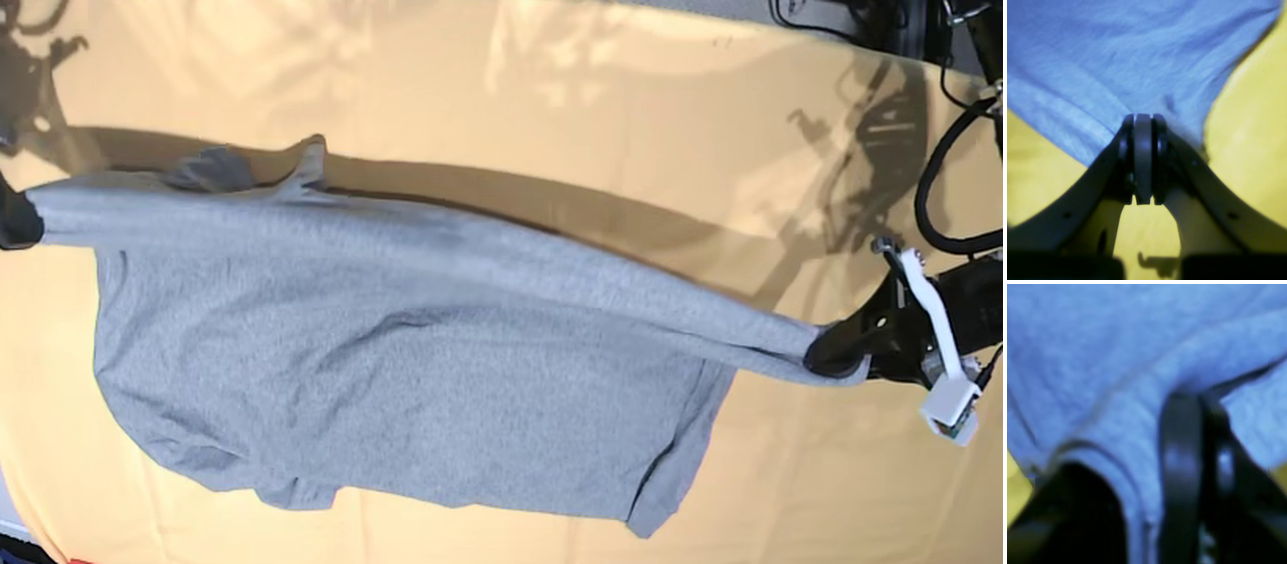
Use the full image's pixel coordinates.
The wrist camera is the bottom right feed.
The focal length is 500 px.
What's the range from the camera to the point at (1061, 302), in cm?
Approx. 31.9 centimeters.

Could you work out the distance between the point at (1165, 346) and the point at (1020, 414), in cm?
Approx. 9.9 centimeters.

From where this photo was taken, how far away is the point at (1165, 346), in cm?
Approx. 31.5 centimeters.

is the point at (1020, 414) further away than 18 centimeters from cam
Yep.

